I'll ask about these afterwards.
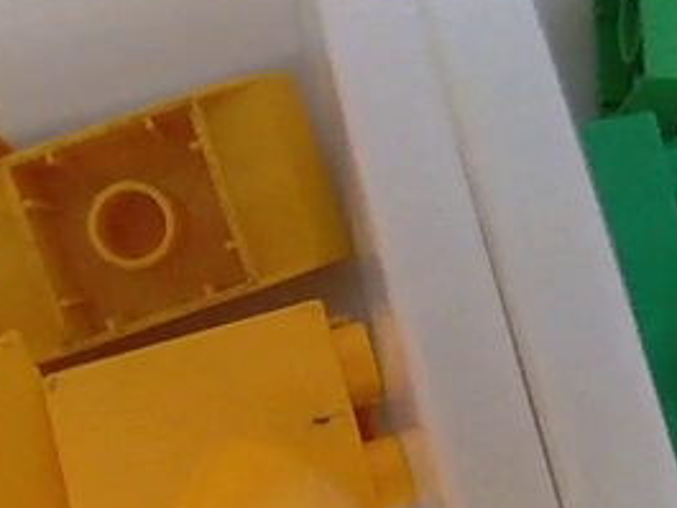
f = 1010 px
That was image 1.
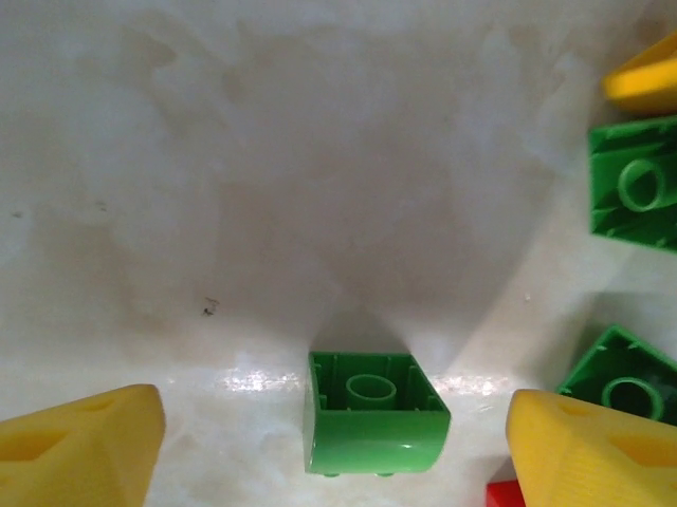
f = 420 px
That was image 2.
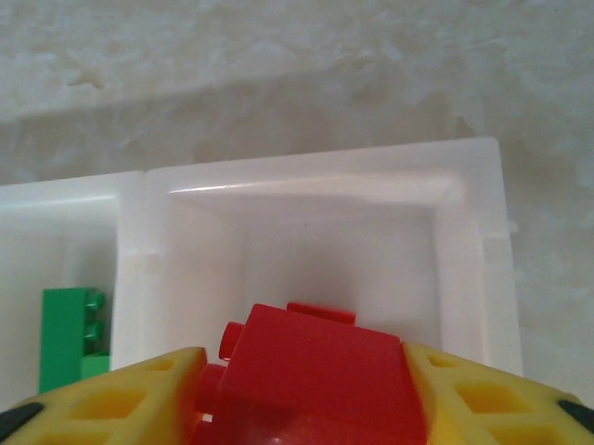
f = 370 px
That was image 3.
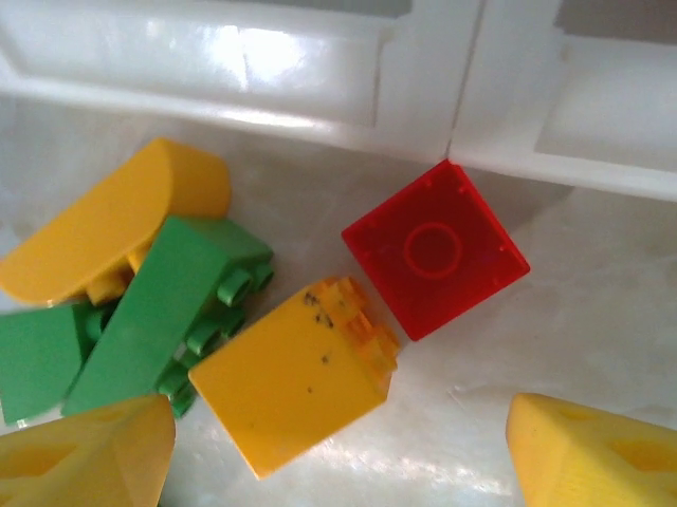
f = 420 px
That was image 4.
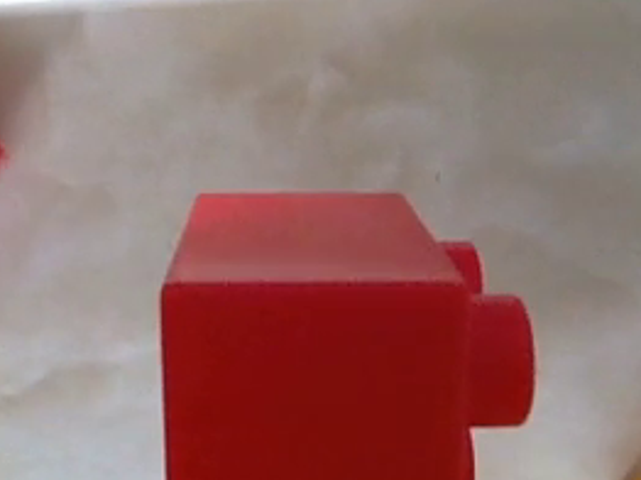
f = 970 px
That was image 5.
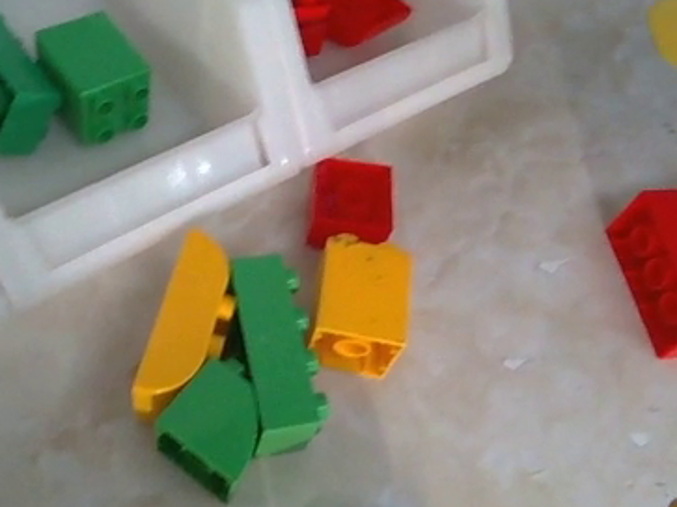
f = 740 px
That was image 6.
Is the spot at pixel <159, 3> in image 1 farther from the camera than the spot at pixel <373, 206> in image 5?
yes
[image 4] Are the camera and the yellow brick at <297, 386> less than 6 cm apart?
no
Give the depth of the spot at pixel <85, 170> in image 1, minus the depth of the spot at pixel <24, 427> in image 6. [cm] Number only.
-8.9
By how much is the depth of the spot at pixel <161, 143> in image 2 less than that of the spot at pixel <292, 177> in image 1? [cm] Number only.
4.5
